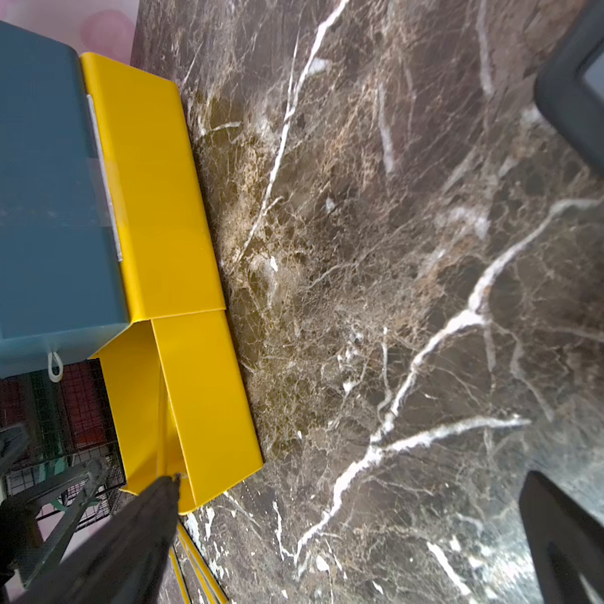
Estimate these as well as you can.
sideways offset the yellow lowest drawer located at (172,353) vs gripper left 13.0 cm
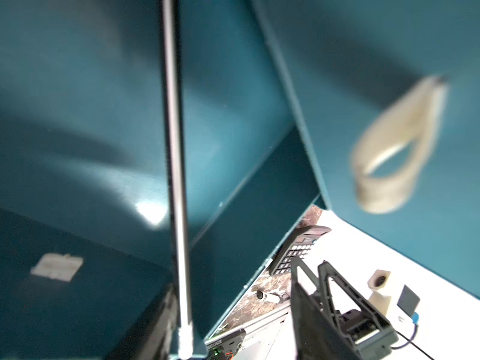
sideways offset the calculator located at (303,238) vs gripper right 15.0 cm
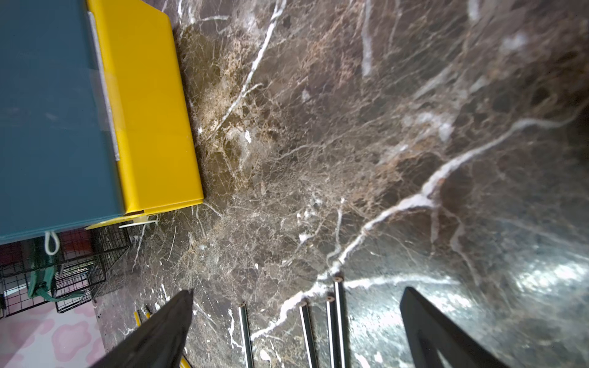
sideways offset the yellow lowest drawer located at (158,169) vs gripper left 13.1 cm
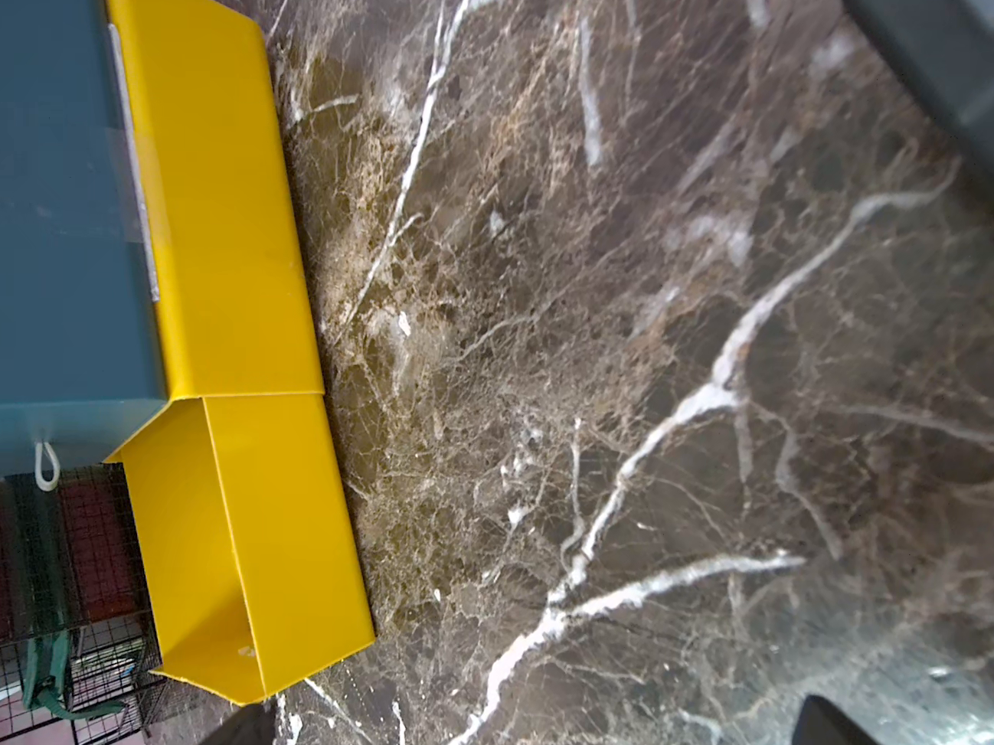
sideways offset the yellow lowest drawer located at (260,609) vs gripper left 12.2 cm
